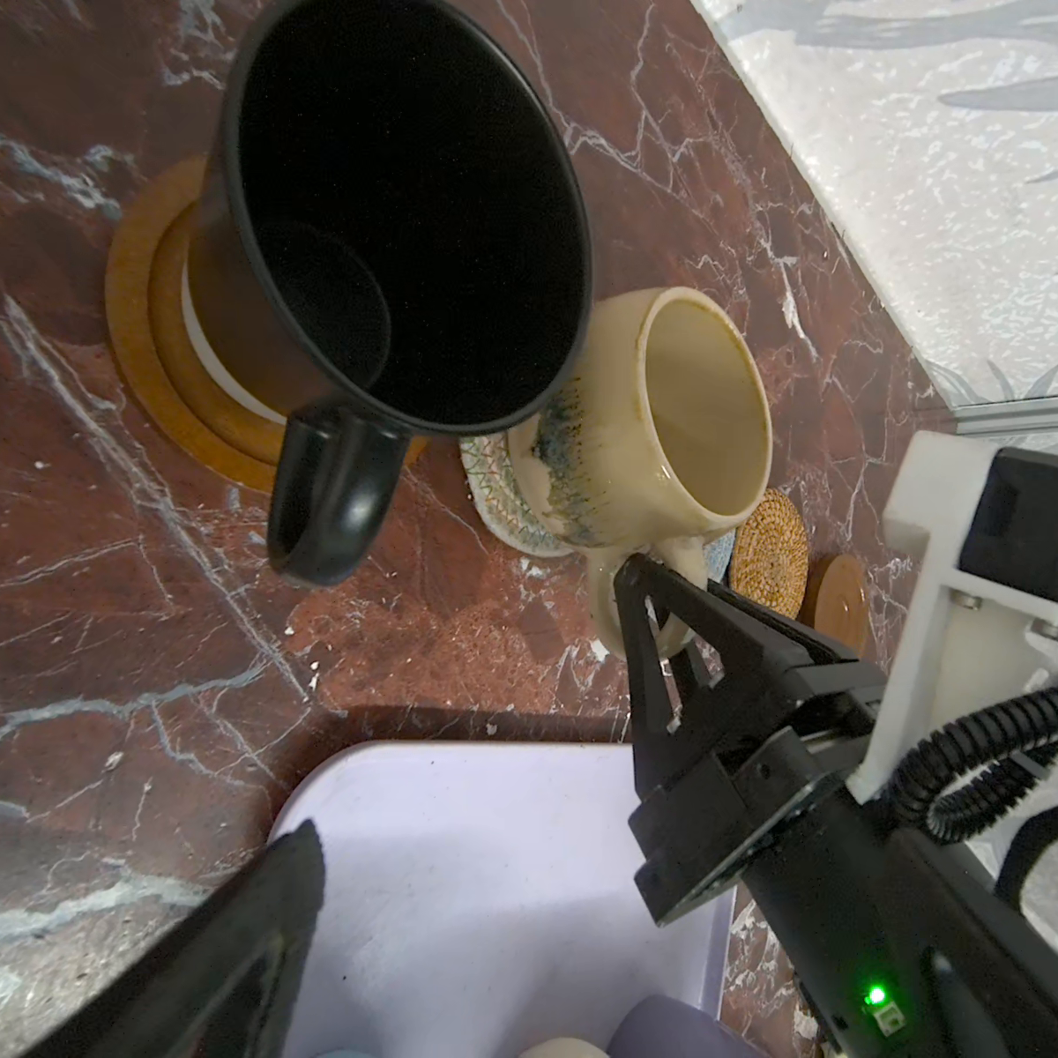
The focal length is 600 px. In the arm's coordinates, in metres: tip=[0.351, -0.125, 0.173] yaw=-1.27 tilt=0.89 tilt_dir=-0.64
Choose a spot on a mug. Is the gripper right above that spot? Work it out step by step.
Mug: at (640, 460)
Spot straight below the gripper: (264, 688)
Error right in the image ≈ 0.085 m
Error up in the image ≈ 0.073 m
Image right, in the arm's axes = (cos(yaw), sin(yaw)) = (cos(-1.27), sin(-1.27)) = (0.296, -0.955)
Image up, in the arm's axes = (-sin(yaw), cos(yaw)) = (0.955, 0.296)
Move = error right * image right + error up * image up = 0.085 * (0.296, -0.955) + 0.073 * (0.955, 0.296) = (0.095, -0.060) m
Goal = tip + move = (0.351, -0.125) + (0.095, -0.060) = (0.446, -0.185) m
Length of the move = sqrt(0.095^2 + (-0.060)^2) = 0.112 m
Lined up (within 0.02 m)? 0.112 >= 0.02, so no
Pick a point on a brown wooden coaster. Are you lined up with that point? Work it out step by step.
Brown wooden coaster: at (770, 556)
Spot straight below the gripper: (264, 688)
Error right in the image ≈ 0.335 m
Error up in the image ≈ 0.033 m
Image right, in the arm's axes = (cos(yaw), sin(yaw)) = (cos(-1.27), sin(-1.27)) = (0.296, -0.955)
Image up, in the arm's axes = (-sin(yaw), cos(yaw)) = (0.955, 0.296)
Move = error right * image right + error up * image up = 0.335 * (0.296, -0.955) + 0.033 * (0.955, 0.296) = (0.131, -0.310) m
Goal = tip + move = (0.351, -0.125) + (0.131, -0.310) = (0.482, -0.435) m
Length of the move = sqrt(0.131^2 + (-0.310)^2) = 0.337 m
Lined up (within 0.02 m)? 0.337 >= 0.02, so no
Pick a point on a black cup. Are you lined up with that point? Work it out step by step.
Black cup: at (393, 236)
Spot straight below the gripper: (264, 688)
Error right in the image ≈ 0.025 m
Error up in the image ≈ 0.142 m
Image right, in the arm's axes = (cos(yaw), sin(yaw)) = (cos(-1.27), sin(-1.27)) = (0.296, -0.955)
Image up, in the arm's axes = (-sin(yaw), cos(yaw)) = (0.955, 0.296)
Move = error right * image right + error up * image up = 0.025 * (0.296, -0.955) + 0.142 * (0.955, 0.296) = (0.143, 0.018) m
Goal = tip + move = (0.351, -0.125) + (0.143, 0.018) = (0.494, -0.107) m
Length of the move = sqrt(0.143^2 + 0.018^2) = 0.144 m
Lined up (within 0.02 m)? 0.144 >= 0.02, so no
